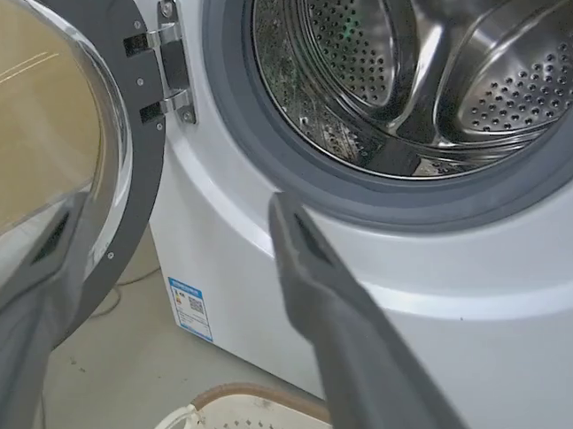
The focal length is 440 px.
Out of the point at (413, 124) and the point at (567, 189), closest to the camera is the point at (567, 189).
The point at (567, 189) lies at a distance from the point at (455, 334) of about 16.6 cm.
The point at (437, 52) sits 71.1 cm from the camera.
Relative to the camera, the point at (314, 95) sits at a depth of 79.2 cm.
The point at (314, 95) and the point at (315, 299) sit about 74.5 cm from each other.
The point at (455, 334) has a depth from the camera of 45.9 cm.
From the viewpoint of this photo, the point at (315, 299) is 8.5 cm away.
In this image, the depth of the point at (375, 389) is roughly 7.1 cm.
